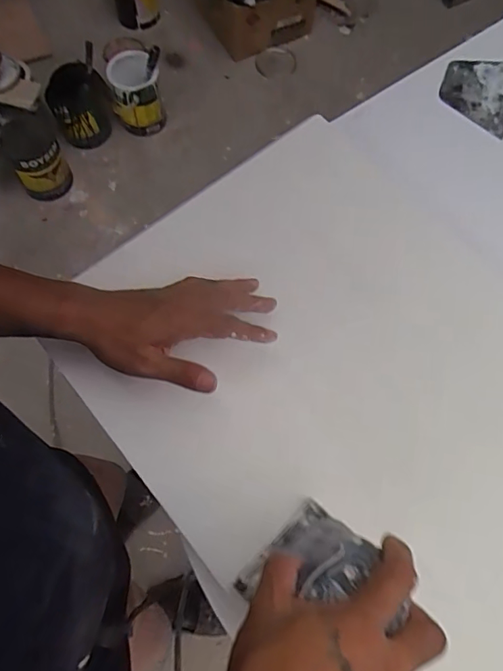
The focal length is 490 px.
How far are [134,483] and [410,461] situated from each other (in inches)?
38.05

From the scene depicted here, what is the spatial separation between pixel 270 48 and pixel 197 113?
0.41 metres

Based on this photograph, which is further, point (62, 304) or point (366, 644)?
point (62, 304)

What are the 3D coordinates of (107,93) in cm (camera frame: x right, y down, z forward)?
(-45.9, -77.0, 155.7)

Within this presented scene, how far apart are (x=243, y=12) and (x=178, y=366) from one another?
5.429 ft

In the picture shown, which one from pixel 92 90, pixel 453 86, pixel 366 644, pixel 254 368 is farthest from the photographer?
pixel 92 90

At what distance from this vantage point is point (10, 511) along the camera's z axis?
309 mm

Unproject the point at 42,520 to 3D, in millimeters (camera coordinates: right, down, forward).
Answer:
(-147, 130, 345)

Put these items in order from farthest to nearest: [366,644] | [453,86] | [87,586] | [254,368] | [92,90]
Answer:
[92,90] > [453,86] > [254,368] > [87,586] > [366,644]

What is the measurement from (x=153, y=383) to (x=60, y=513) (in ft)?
0.51

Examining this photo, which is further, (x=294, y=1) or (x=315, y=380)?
(x=294, y=1)

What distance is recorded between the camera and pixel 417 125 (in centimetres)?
67.0

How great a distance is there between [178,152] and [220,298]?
1306mm

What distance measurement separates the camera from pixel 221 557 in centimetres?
42.8

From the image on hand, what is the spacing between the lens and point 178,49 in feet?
5.66

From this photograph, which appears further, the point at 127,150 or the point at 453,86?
the point at 127,150

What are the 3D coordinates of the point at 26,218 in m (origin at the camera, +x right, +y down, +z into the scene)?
(-0.724, -0.376, 1.572)

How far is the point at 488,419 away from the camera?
490 mm

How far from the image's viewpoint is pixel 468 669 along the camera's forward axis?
44.0cm

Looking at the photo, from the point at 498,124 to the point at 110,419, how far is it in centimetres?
62.9

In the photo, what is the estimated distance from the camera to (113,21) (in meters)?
1.71

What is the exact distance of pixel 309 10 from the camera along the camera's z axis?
1746 millimetres

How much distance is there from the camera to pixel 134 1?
1.65m
